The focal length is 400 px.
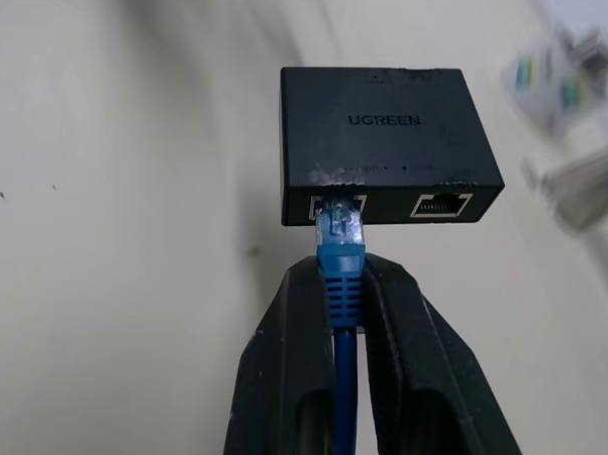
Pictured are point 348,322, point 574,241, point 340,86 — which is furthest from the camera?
point 574,241

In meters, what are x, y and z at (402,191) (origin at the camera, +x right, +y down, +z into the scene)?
(0.024, -0.009, 0.096)

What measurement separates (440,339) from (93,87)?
0.490ft

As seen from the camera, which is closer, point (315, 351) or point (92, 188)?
point (315, 351)

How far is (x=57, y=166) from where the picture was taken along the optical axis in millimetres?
128

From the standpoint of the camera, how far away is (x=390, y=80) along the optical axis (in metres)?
0.113

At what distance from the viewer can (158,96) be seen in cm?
16.4

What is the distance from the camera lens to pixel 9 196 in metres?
0.116

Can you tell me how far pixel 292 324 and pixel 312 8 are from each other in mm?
263

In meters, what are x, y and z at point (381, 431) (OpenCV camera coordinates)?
(0.013, 0.036, 0.069)

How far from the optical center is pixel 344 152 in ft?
0.322

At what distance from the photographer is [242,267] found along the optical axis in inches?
5.98

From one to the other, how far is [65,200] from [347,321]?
97 millimetres

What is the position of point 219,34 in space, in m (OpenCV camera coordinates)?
(-0.043, -0.099, 0.203)

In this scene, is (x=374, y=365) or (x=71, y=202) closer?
(x=374, y=365)

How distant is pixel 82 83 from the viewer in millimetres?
146

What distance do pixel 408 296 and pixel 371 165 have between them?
3.5 centimetres

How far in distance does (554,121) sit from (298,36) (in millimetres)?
285

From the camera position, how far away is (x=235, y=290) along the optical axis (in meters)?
0.146

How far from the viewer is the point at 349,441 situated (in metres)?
0.081

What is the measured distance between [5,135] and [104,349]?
74 mm

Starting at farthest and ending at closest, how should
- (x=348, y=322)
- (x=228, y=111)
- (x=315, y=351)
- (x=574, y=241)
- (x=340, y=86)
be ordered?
(x=574, y=241), (x=228, y=111), (x=340, y=86), (x=348, y=322), (x=315, y=351)

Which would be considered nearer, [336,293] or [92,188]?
[336,293]
